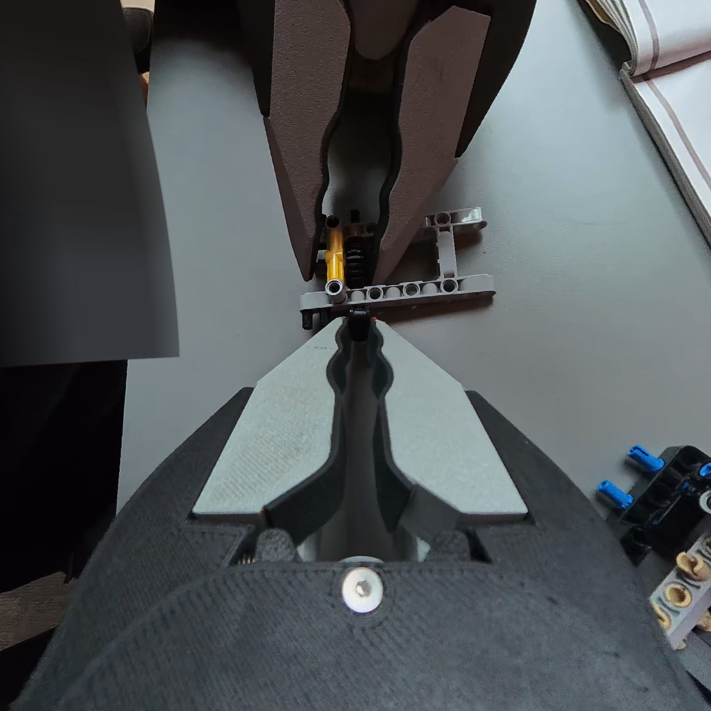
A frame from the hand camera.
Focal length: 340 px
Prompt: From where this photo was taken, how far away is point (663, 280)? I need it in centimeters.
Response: 13.0 centimeters

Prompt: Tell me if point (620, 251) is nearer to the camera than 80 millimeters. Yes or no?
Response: No

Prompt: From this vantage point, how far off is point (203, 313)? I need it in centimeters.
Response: 19.1 centimeters

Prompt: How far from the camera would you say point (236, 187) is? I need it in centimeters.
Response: 21.0 centimeters

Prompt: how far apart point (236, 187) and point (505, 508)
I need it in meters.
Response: 0.222 meters

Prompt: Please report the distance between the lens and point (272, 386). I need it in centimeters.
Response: 9.6 centimeters

